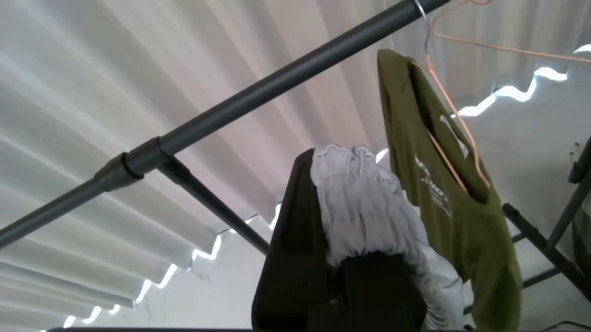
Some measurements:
Question: From this vantage point, how far off is pixel (514, 77)? Report lengths in m.
Answer: 1.42 meters

Question: how far is it pixel (518, 199) to pixel (560, 277)
Report lengths in m.
Answer: 0.30 meters

Question: distance camera pixel (90, 231)
Report lengths in m.
Answer: 1.26 meters

Question: How far back from the lens is pixel (518, 199)? Report lengths in m.
Answer: 1.18 meters

Question: Out of pixel (560, 277) and pixel (575, 47), which is closer in?
Answer: Pixel (560, 277)

Question: Depth of pixel (226, 177) from the viewer? Report lengths in m.
Answer: 1.33 meters

Question: How far is pixel (117, 217) from where the picture was taken? Report lengths in m.
Answer: 1.28 meters

